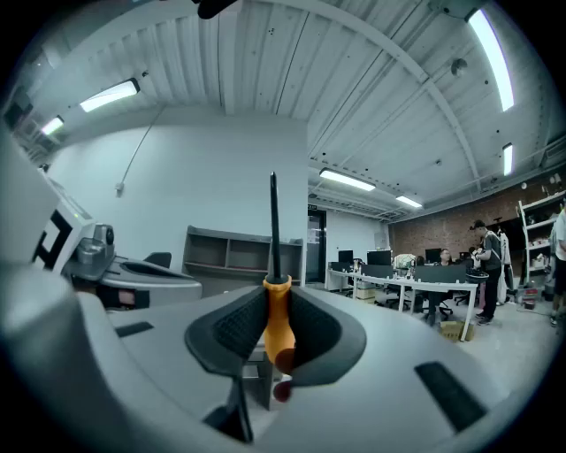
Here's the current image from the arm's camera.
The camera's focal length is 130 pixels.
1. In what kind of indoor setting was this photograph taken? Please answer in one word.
Office
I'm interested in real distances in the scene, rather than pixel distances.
2. How far from the spot at (257, 308) is the spot at (224, 258)? No need to be exact. Reply in plain English.
Straight-line distance, the spot at (224, 258) to the spot at (257, 308): 1.0 m.
3. Looking at this photo, what's the depth of the spot at (326, 214)? No need to be exact. Reply in plain English.
Relative to the camera, the spot at (326, 214) sits at a depth of 4.3 m.
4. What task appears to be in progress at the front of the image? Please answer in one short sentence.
The gripper appears to be picking up or holding a hand tool.
5. Ranking the spot at (257, 308) and the spot at (399, 190) by distance from the camera, which comes out farther? Reply in plain English.
In terms of distance to the camera, between the spot at (257, 308) and the spot at (399, 190) the larger belongs to the spot at (399, 190).
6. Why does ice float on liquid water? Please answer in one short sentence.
Ice floats because it is less dense than liquid water.
7. At what distance from the camera does the screwdriver at (277, 319) appear? No need to be exact. Reply in plain English.
The screwdriver at (277, 319) is at a depth of 0.1 m.
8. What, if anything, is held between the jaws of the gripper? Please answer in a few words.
A screwdriver with an orange handle
